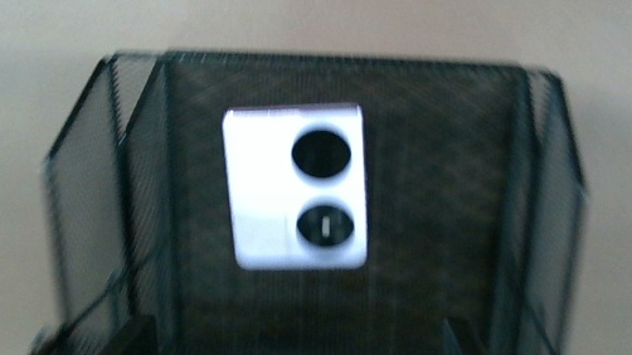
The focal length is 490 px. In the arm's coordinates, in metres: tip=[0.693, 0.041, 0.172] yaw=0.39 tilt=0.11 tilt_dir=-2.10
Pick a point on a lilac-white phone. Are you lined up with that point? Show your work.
Lilac-white phone: pixel (297, 188)
Spot straight below the gripper: (334, 214)
Error right in the picture ≈ -0.021 m
Error up in the picture ≈ 0.017 m
Picture right, in the arm's axes = (cos(yaw), sin(yaw)) = (cos(0.39), sin(0.39)) = (0.925, 0.380)
Picture up, in the arm's axes = (-sin(yaw), cos(yaw)) = (-0.380, 0.925)
Move = error right × picture right + error up × picture up = -0.021 × (0.925, 0.380) + 0.017 × (-0.380, 0.925) = (-0.026, 0.008) m
New position = tip + move = (0.693, 0.041) + (-0.026, 0.008) = (0.667, 0.049) m
Length of the move = √((-0.026)² + 0.008²) = 0.027 m
Lined up (within 0.02 m)? 0.027 ≥ 0.02, so no
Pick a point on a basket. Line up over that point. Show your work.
Basket: pixel (548, 200)
Spot straight below the gripper: (334, 214)
Error right in the picture ≈ 0.117 m
Error up in the picture ≈ 0.014 m
Picture right, in the arm's axes = (cos(yaw), sin(yaw)) = (cos(0.39), sin(0.39)) = (0.925, 0.380)
Picture up, in the arm's axes = (-sin(yaw), cos(yaw)) = (-0.380, 0.925)
Move = error right × picture right + error up × picture up = 0.117 × (0.925, 0.380) + 0.014 × (-0.380, 0.925) = (0.103, 0.057) m
New position = tip + move = (0.693, 0.041) + (0.103, 0.057) = (0.796, 0.098) m
Length of the move = √(0.103² + 0.057²) = 0.118 m
Already lined up (within 0.02 m)? 0.118 ≥ 0.02, so no
